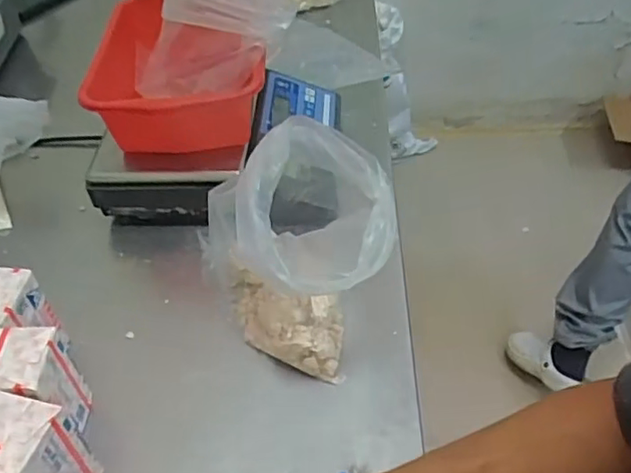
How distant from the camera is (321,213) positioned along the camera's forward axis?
0.791 meters

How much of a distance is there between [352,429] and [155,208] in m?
0.388

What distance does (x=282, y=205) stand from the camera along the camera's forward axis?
76.8cm

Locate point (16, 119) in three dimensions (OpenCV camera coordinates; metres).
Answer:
(-0.386, -0.152, 0.789)

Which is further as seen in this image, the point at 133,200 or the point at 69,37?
the point at 69,37

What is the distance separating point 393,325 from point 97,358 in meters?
0.331

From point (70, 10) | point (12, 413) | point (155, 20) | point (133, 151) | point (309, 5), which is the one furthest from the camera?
point (70, 10)

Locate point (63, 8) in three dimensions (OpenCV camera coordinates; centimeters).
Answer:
(-57.5, -51.9, 140.0)

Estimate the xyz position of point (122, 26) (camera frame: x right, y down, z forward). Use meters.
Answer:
(-0.270, -0.293, 0.857)

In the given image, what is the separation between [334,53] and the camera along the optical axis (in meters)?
1.071

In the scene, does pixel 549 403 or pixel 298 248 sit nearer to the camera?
pixel 549 403

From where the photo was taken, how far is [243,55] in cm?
74.3

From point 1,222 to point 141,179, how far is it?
23.9 cm

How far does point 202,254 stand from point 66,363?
0.792 ft

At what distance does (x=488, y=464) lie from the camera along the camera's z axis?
39.6 centimetres

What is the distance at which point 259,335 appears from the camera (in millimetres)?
683

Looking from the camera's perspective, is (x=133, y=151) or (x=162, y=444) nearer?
(x=162, y=444)

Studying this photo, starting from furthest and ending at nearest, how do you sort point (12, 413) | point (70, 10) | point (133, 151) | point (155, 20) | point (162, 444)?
point (70, 10)
point (155, 20)
point (133, 151)
point (162, 444)
point (12, 413)

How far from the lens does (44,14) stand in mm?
1409

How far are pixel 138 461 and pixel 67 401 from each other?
9.0 cm

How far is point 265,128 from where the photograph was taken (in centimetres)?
83.8

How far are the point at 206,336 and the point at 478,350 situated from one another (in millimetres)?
1737

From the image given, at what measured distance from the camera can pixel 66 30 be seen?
1.452 metres
